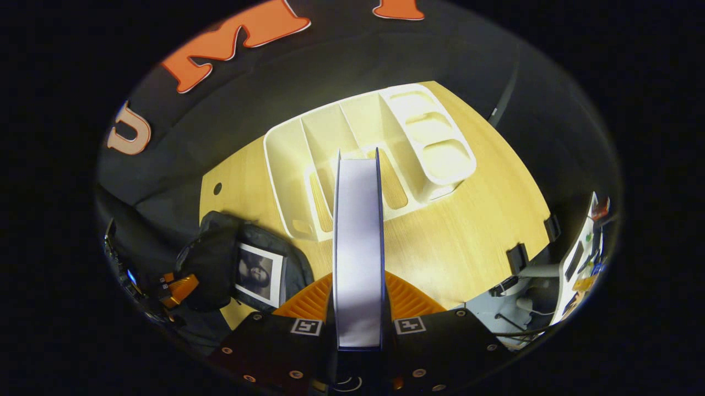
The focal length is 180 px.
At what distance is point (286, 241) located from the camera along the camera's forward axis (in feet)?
1.326

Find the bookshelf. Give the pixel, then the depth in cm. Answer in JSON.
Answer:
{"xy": [286, 159], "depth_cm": 37.1}

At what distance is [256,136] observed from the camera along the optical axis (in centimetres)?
54.6

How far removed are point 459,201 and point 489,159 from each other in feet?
0.592

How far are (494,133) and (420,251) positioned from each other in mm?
459

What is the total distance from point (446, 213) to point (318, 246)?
0.985ft

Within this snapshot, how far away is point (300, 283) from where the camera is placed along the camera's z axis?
35.0 centimetres

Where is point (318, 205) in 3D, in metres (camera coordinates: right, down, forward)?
(-0.085, 0.006, 0.421)

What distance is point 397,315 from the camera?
7.5 centimetres

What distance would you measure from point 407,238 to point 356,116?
0.307 meters

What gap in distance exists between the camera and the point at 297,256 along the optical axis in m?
0.385

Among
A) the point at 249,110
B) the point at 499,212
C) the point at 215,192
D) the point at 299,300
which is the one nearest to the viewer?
the point at 299,300

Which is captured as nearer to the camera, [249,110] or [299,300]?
[299,300]

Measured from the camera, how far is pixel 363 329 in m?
0.090

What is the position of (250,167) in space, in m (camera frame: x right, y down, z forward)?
(-0.362, -0.142, 0.530)

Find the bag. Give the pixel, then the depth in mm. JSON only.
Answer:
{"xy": [212, 258], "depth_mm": 293}

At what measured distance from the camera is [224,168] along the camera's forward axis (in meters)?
0.574

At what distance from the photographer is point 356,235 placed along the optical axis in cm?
11.7

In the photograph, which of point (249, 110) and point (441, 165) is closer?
point (441, 165)
